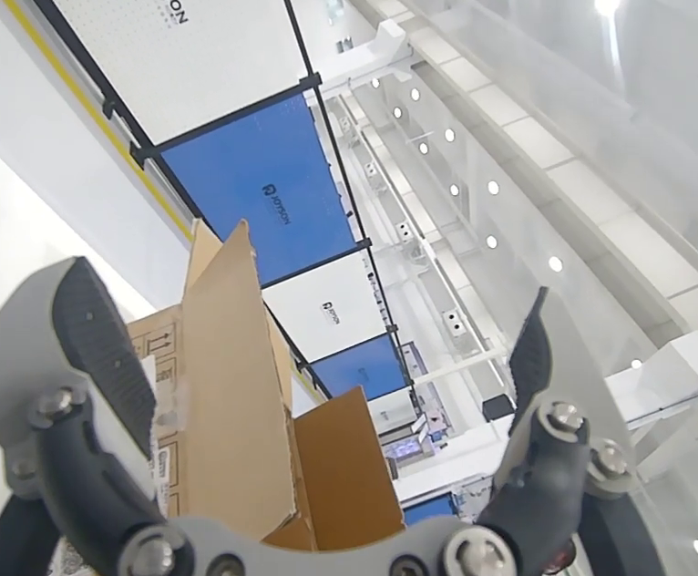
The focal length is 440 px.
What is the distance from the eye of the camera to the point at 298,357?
449.4 cm

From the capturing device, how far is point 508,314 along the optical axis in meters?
10.628

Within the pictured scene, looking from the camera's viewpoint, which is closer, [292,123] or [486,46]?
[292,123]

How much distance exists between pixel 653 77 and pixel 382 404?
23.749ft

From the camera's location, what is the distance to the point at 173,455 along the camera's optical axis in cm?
31.2

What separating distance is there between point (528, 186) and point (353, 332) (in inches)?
285.14

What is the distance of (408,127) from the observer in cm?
1226.0

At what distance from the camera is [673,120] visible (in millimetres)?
7453

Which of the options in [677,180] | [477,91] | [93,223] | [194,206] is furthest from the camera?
[477,91]

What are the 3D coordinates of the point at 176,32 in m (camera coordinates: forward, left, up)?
(2.034, 0.858, 1.276)

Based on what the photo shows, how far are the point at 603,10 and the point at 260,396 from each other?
32.849ft

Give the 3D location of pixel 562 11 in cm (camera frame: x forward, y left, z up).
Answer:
(842.6, -422.1, 546.6)

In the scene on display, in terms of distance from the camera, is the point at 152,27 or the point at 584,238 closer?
the point at 152,27

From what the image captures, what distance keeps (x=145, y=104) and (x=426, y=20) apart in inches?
455.50

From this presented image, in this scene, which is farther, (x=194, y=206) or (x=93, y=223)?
(x=194, y=206)

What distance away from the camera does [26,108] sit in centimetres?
156.7

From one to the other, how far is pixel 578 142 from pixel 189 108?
29.887ft

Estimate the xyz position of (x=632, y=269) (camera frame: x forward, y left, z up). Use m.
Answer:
(7.856, -4.980, 0.329)

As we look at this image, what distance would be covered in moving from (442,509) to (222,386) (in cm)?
823.6

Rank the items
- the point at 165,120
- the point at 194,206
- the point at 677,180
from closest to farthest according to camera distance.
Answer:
the point at 165,120 < the point at 194,206 < the point at 677,180

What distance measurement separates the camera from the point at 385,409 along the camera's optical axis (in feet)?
19.824

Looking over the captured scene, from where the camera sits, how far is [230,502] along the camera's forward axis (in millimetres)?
255

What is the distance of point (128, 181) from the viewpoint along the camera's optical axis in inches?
88.76
